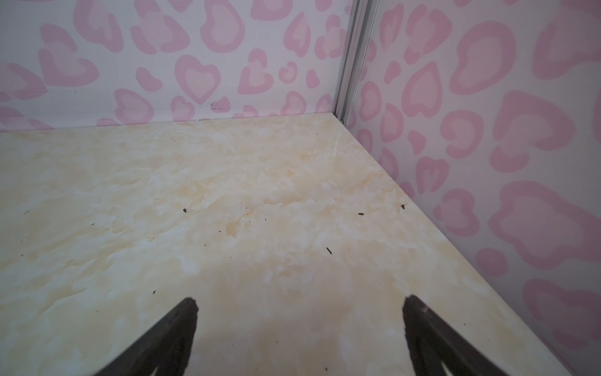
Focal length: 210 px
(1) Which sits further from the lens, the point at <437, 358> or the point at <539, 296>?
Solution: the point at <539, 296>
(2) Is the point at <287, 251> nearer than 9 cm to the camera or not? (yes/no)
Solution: no
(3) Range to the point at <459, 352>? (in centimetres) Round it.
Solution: 6 cm
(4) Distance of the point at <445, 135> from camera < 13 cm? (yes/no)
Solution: no
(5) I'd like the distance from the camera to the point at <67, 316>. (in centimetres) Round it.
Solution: 16 cm
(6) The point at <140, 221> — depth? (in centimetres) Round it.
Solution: 22 cm
